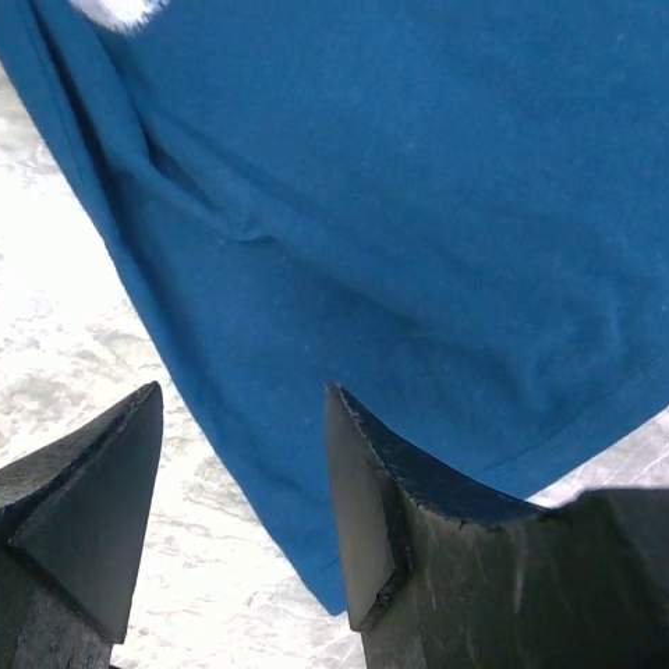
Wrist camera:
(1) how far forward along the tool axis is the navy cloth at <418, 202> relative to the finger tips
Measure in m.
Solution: About 0.096 metres
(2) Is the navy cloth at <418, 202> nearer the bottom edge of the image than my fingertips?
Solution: No
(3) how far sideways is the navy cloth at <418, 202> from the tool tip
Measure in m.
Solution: 0.067 metres right
